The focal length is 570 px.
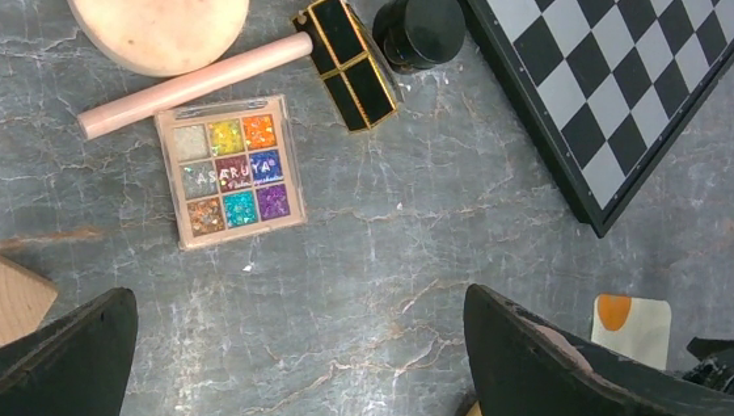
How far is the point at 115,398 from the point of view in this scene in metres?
0.12

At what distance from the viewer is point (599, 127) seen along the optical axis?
429mm

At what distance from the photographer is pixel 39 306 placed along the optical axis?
0.728 feet

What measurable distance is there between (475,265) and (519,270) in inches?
1.67

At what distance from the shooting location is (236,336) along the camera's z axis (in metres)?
0.30

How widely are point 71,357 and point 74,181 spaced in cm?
18.2

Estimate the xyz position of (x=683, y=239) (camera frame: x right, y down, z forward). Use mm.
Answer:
(275, 28, 526)

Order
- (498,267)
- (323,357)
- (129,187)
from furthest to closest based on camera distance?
(498,267)
(323,357)
(129,187)

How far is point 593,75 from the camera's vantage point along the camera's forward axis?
16.71 inches

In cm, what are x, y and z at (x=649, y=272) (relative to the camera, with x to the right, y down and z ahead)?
(23.5, 5.5, 49.9)

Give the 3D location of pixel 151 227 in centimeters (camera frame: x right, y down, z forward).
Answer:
(-10.9, 1.0, 27.6)

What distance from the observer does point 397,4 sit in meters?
0.33

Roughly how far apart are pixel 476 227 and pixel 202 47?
0.21 metres

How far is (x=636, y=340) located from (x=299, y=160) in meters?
0.34

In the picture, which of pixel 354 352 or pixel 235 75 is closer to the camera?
pixel 235 75

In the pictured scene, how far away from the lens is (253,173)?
29.8cm

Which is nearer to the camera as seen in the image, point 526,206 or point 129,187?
point 129,187

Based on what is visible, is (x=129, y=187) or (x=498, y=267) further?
(x=498, y=267)

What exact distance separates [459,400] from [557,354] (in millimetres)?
307

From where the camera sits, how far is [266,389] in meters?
0.31

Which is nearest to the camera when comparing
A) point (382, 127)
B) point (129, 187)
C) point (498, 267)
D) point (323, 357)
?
point (129, 187)

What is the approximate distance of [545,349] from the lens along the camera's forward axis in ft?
0.33

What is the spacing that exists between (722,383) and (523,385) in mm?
302
